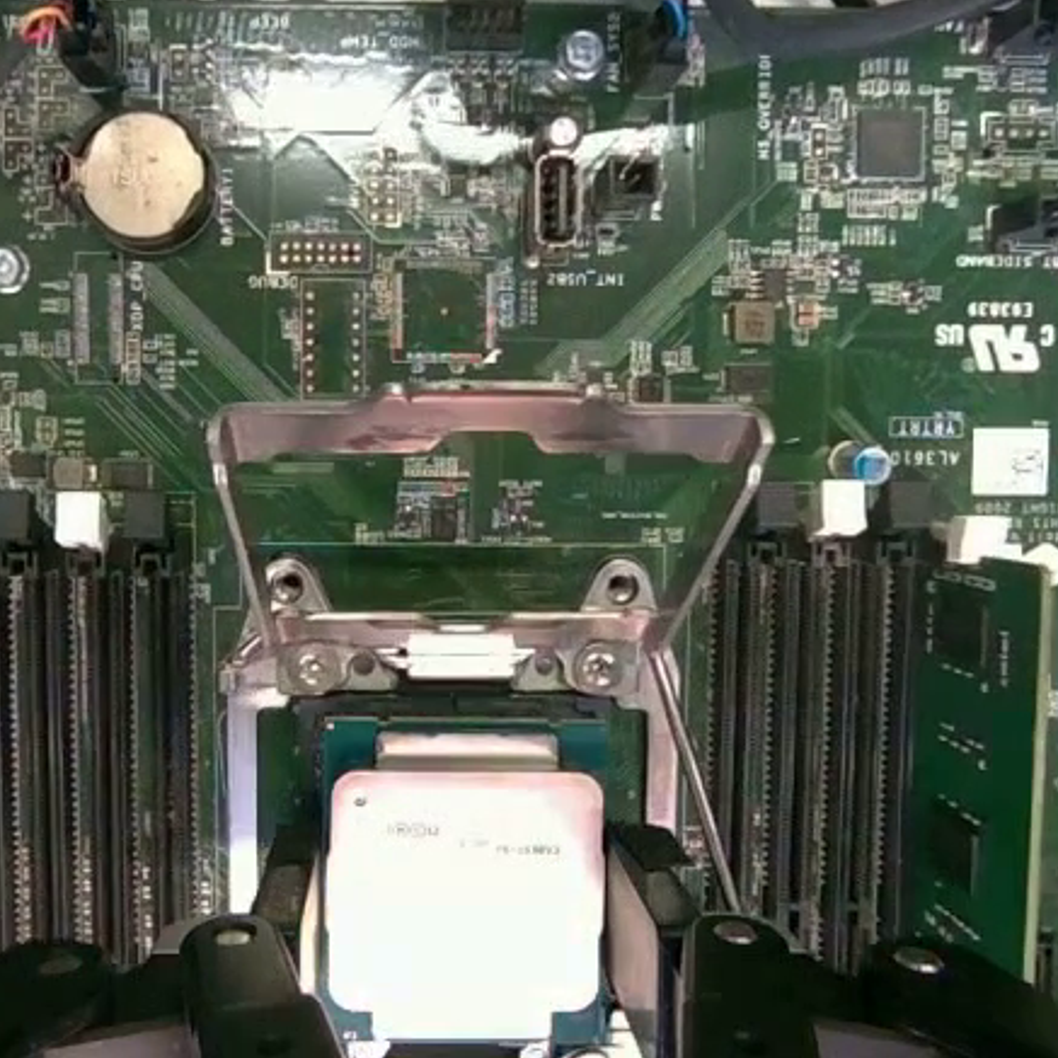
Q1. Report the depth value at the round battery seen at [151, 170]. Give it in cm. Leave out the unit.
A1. 15.3

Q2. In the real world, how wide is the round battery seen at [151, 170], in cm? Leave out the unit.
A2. 2.1

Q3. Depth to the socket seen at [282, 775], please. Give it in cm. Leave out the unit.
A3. 16.2

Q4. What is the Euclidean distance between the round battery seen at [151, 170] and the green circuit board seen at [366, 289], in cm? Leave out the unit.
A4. 3.9

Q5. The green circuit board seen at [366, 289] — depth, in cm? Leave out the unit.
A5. 16.0

